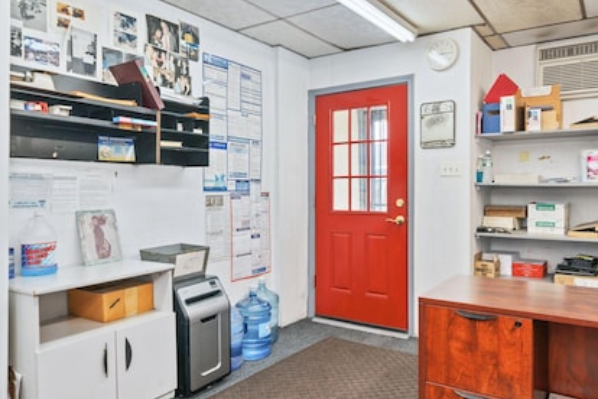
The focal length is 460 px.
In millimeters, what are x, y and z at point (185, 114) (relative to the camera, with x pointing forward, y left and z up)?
(3203, 787, 596)

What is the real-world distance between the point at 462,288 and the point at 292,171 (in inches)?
95.8

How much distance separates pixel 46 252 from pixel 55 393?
2.35 ft

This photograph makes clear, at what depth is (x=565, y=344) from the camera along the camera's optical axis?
217 centimetres

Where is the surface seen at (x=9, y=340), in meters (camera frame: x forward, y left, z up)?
(2.29, 1.39, -0.67)

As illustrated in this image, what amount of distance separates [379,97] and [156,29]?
2.02 m

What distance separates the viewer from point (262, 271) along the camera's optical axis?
419 cm

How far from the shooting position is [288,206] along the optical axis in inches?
172

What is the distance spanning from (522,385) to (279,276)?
2.71 metres

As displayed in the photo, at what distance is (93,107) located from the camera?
2.74m

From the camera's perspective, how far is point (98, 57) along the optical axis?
288 centimetres

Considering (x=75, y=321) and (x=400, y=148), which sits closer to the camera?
(x=75, y=321)

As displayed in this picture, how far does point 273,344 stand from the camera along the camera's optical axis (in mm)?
3890

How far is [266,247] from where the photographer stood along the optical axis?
166 inches

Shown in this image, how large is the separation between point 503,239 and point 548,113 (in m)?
1.18

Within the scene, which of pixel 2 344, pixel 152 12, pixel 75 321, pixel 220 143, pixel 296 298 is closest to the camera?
pixel 2 344

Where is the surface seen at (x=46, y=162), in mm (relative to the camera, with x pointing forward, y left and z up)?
(2653, 1427, 214)

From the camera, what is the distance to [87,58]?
2.82 m

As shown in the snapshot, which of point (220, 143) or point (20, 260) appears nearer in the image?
point (20, 260)

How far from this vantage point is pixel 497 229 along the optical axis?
3740mm

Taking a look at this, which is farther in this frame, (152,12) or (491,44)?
(491,44)

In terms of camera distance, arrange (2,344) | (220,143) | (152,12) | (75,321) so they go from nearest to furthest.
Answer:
1. (2,344)
2. (75,321)
3. (152,12)
4. (220,143)

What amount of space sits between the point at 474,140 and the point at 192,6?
248cm
